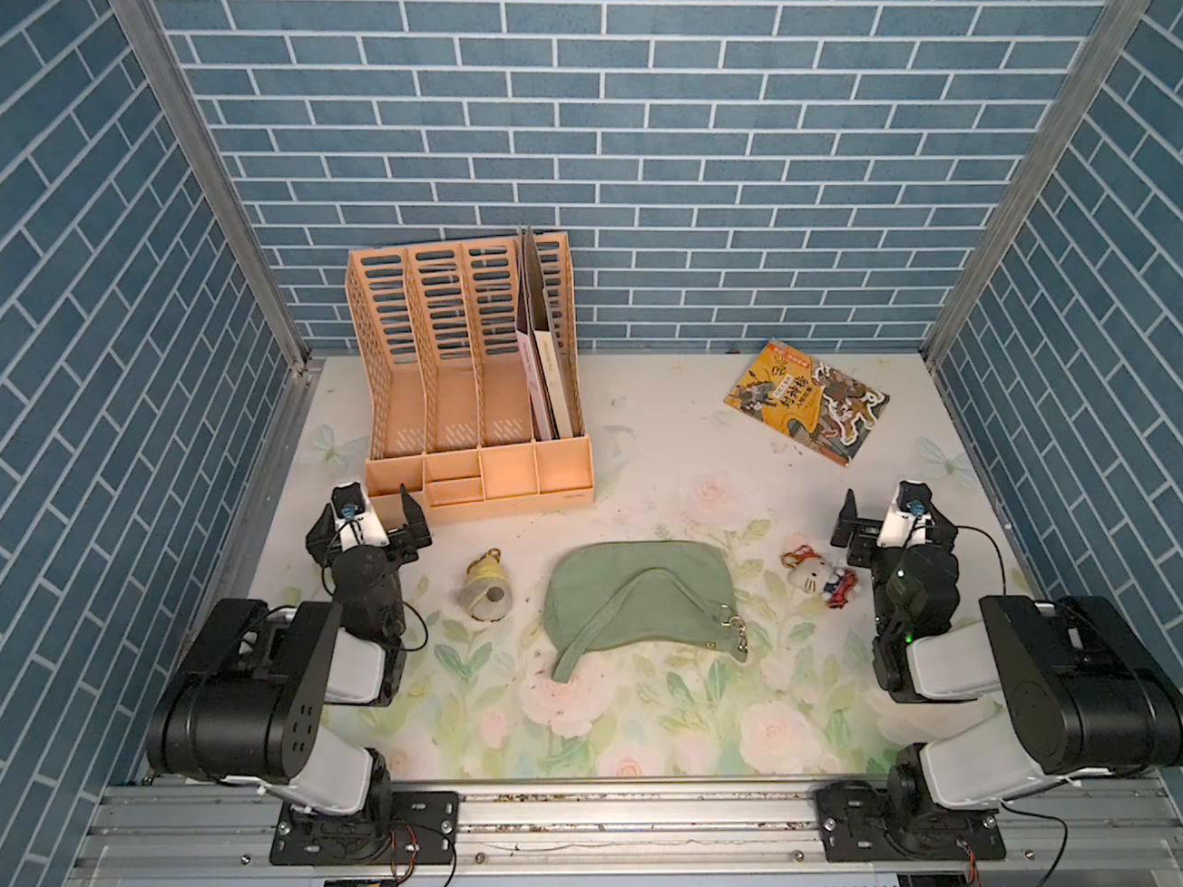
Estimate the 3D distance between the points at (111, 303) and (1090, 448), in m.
1.25
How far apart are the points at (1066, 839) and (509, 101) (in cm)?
106.8
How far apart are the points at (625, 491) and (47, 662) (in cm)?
72.6
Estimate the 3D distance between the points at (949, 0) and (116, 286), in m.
1.06
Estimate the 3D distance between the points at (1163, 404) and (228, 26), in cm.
122.0
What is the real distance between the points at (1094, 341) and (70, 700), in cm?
129.8
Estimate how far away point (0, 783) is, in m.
0.64
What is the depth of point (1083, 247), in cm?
90.5
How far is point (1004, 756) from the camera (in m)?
0.54
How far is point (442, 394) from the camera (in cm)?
117.0
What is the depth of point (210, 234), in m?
1.00
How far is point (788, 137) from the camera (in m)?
0.95
